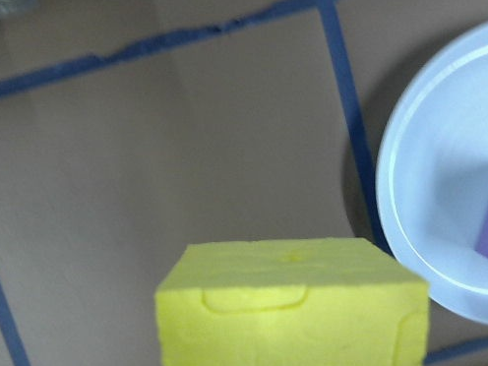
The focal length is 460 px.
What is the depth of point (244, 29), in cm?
26.8
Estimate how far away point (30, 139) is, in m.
0.276
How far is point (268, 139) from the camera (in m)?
0.278
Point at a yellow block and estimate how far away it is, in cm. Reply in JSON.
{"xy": [292, 331], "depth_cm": 10.2}
